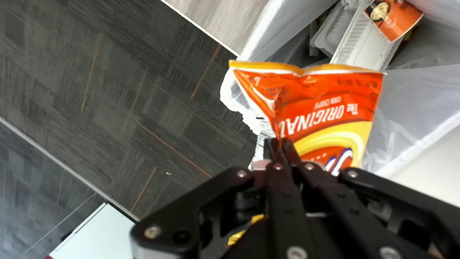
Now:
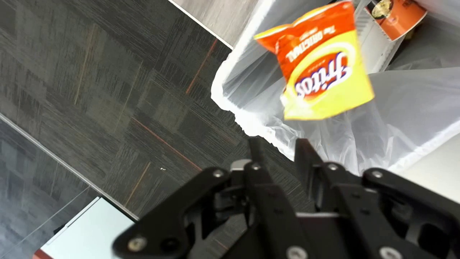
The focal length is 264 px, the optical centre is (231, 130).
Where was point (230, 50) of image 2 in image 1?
[233, 55]
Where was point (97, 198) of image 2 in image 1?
[103, 204]
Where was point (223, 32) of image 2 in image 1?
[226, 38]
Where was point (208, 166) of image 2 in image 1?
[213, 169]
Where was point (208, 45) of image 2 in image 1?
[211, 51]
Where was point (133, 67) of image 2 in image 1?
[139, 74]
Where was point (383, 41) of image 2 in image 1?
[382, 42]
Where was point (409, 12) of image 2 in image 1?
[406, 14]
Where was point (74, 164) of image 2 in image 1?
[81, 171]
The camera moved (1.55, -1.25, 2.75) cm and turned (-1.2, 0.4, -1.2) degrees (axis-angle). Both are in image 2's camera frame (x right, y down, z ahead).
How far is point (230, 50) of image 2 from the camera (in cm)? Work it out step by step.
Match in image 1: (233, 55)
Lens distortion: small
Without the rotation = (233, 55) rotated by (1.2, -0.4, 1.2) degrees = (233, 49)
Shift in x = 233 − 230 = 3 px, too small to triangulate
Estimated depth ≈ 122.0 cm
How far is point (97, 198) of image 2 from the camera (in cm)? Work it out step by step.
Match in image 1: (103, 204)
Lens distortion: small
Without the rotation = (103, 204) rotated by (1.2, -0.4, 1.2) degrees = (100, 196)
Shift in x = 100 − 97 = 3 px, too small to triangulate
Estimated depth ≈ 211.6 cm
